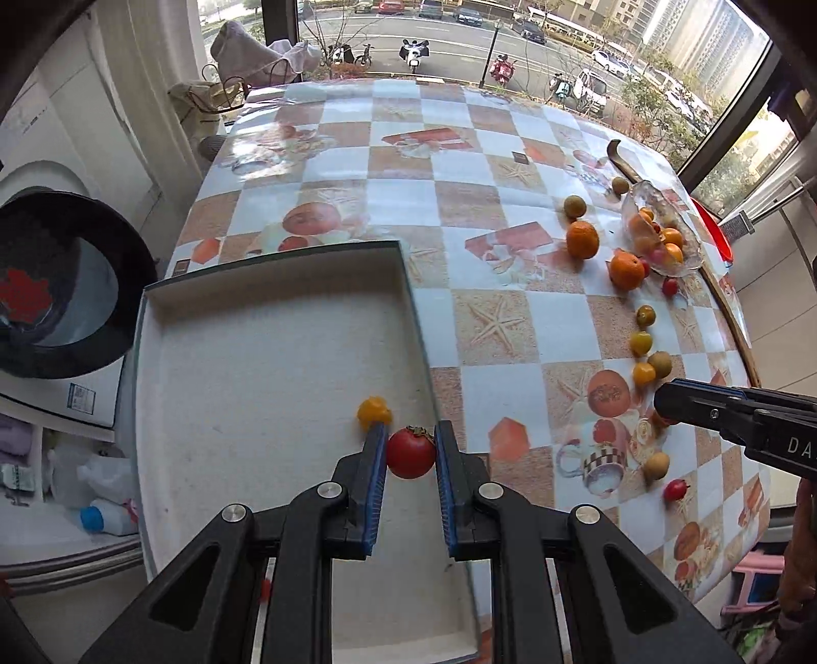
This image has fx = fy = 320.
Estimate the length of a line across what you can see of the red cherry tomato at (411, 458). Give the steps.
Physical span ≈ 2.2 cm
Edges: (411, 425), (411, 479)
Apparent span = 479 - 425 = 54 px
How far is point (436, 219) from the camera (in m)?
0.266
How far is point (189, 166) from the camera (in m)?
0.705
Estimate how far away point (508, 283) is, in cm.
25.1
